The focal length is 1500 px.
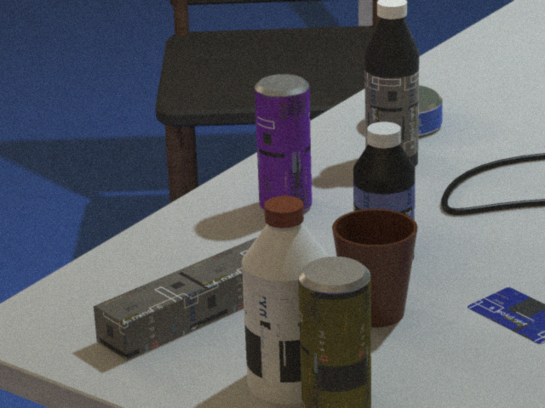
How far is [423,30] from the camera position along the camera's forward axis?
13.974ft

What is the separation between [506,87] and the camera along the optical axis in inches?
70.41

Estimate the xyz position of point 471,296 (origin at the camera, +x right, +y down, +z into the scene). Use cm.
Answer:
(17.6, 8.2, 133.1)

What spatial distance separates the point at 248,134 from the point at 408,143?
2.05 meters

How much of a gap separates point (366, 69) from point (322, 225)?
0.609 feet

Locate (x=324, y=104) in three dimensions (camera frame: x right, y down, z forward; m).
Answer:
(0.087, -0.169, 2.532)

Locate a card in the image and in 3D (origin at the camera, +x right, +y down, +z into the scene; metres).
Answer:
[514, 313], at (0.210, 0.095, 1.300)

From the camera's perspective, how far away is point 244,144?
3557 mm

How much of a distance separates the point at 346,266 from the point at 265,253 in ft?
0.24

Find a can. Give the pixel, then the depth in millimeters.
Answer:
[283,138], 1448 millimeters

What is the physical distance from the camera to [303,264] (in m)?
1.14

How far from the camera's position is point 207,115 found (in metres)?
2.52

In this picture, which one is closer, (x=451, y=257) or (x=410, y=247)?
(x=410, y=247)

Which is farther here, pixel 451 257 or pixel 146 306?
pixel 451 257

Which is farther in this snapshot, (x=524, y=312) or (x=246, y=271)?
(x=524, y=312)

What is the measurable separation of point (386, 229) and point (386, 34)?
0.29m

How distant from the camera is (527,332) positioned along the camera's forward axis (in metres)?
1.27

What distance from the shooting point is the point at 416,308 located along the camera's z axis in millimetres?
1314

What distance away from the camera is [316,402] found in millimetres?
1122
